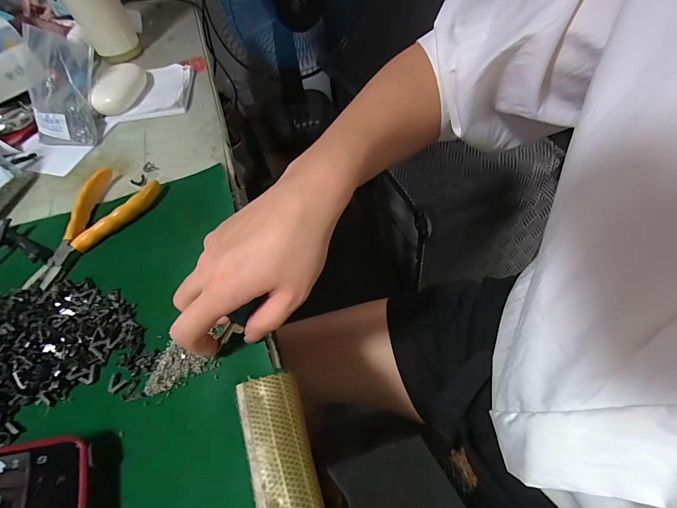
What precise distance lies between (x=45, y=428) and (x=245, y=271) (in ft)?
0.620

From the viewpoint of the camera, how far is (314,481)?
0.215 meters

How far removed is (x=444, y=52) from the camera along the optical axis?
27.1cm

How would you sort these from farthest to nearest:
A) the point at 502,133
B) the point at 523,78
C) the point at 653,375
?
the point at 502,133 > the point at 523,78 > the point at 653,375

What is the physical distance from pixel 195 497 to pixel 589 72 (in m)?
0.359

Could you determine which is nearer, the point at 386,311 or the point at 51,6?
the point at 386,311

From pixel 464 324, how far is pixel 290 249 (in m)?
0.272

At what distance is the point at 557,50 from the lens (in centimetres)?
21.4

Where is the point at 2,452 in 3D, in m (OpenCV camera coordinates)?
(-0.191, 0.113, 0.195)

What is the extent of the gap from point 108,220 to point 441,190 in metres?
0.738

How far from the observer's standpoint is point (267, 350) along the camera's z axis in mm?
258

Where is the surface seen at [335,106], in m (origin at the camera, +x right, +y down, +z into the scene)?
(-0.010, -0.443, 1.024)

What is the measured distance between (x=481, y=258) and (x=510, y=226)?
0.369ft

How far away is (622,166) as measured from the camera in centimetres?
16.3

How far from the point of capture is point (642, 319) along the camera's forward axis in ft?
0.525

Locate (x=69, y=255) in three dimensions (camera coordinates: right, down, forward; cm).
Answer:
(-25.3, 0.1, 32.0)

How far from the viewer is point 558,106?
0.809ft

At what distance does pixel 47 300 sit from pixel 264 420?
21.7 centimetres

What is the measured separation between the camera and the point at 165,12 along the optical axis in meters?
0.656

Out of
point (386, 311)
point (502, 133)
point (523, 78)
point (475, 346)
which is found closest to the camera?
point (523, 78)

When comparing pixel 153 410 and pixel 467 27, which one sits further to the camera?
pixel 467 27

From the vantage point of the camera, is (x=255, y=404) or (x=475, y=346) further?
(x=475, y=346)

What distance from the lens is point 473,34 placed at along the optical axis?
255 mm
